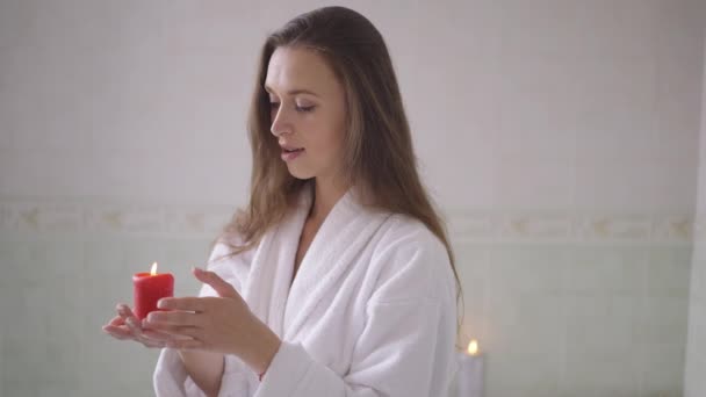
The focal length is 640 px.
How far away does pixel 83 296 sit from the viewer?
2.27 metres

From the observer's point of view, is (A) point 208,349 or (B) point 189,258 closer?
(A) point 208,349

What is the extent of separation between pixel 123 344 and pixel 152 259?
1.07 feet

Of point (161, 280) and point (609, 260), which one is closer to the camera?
point (161, 280)

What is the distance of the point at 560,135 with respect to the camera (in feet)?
7.32

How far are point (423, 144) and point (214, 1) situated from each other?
877 millimetres

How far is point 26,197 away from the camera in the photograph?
7.37 feet

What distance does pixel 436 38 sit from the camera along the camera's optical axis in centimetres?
222

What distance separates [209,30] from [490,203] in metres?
1.15

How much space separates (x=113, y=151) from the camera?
7.34 feet

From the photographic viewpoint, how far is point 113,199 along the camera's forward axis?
224cm

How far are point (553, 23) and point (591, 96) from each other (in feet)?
0.94

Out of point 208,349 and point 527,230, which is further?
point 527,230

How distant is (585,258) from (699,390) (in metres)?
0.57

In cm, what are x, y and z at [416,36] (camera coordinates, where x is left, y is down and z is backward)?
(-22, -56, -222)

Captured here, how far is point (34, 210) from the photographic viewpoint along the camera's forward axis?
225 centimetres

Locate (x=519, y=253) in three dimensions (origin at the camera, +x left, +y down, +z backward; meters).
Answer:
(-0.59, 0.20, -2.27)

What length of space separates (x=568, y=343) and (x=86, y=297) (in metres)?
1.73

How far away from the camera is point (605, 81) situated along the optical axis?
2219 mm

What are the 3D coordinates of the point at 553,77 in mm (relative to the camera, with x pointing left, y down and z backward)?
(-696, -421, -2219)

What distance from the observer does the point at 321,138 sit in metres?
1.16
